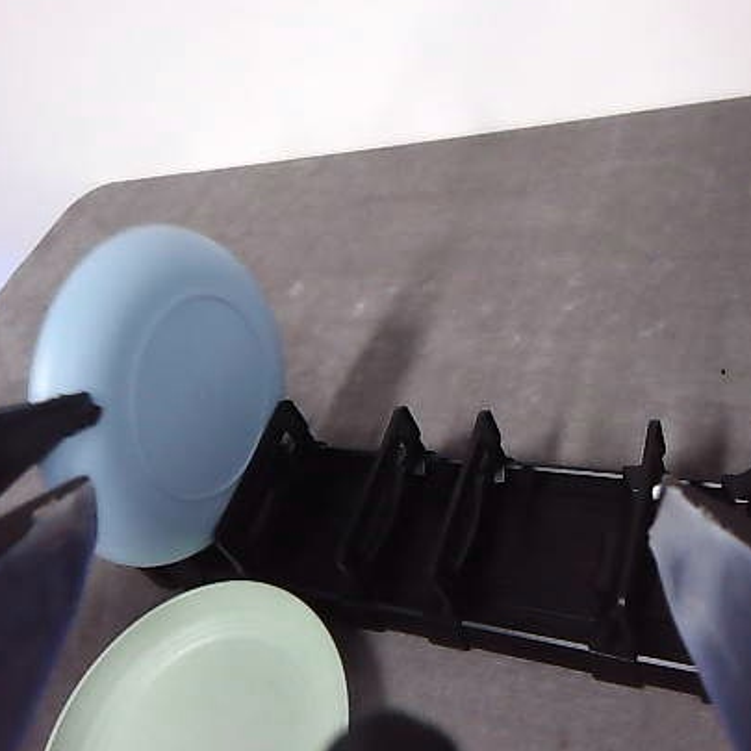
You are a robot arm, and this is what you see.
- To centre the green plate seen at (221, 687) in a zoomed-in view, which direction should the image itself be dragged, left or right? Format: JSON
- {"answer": "right"}
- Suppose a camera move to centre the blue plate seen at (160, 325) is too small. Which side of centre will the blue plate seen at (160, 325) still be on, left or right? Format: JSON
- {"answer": "left"}
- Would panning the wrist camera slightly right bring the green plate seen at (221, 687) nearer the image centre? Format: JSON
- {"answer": "no"}
